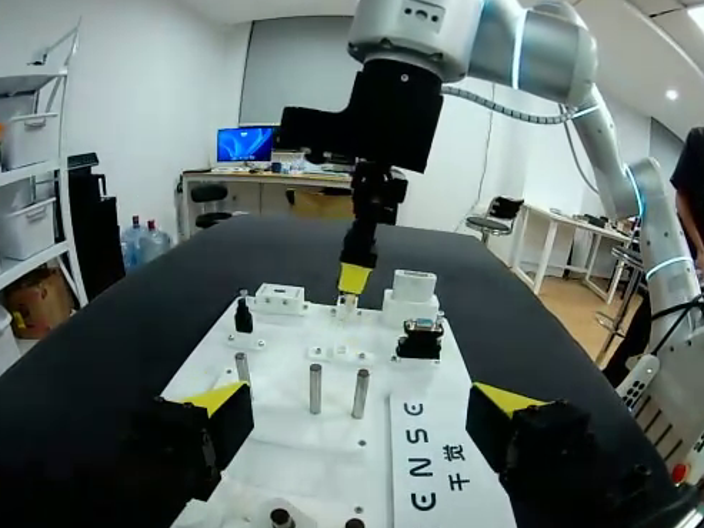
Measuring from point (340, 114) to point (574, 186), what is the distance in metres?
3.158

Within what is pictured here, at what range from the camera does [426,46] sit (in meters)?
0.156

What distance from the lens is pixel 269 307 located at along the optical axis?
321mm

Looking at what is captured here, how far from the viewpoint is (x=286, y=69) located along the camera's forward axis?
2.771 metres

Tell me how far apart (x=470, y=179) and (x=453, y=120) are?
2.057ft

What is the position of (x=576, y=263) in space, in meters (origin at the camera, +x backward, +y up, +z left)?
(-2.797, 0.039, -2.601)

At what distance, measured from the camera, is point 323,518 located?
113 millimetres

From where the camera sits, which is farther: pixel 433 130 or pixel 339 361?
pixel 339 361

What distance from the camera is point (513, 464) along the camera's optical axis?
62mm

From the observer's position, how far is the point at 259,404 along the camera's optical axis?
190mm

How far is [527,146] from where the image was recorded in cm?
237.3

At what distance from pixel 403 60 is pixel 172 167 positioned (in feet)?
9.034

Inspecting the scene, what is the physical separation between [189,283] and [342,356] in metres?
0.262

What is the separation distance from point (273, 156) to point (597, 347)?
3347 millimetres

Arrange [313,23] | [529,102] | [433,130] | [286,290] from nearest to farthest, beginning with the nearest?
1. [433,130]
2. [286,290]
3. [529,102]
4. [313,23]

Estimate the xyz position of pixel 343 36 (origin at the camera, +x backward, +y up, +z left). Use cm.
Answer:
(-259.7, 249.2, 10.7)

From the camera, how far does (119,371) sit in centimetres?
20.0

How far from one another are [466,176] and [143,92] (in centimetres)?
304.5

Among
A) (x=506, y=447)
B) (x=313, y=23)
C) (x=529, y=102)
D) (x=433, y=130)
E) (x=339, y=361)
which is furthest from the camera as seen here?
(x=313, y=23)

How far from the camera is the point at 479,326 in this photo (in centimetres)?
33.8

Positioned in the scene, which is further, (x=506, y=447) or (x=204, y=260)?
(x=204, y=260)

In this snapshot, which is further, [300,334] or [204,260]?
[204,260]

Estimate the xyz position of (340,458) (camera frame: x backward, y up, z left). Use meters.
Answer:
(-0.157, -0.119, 0.008)
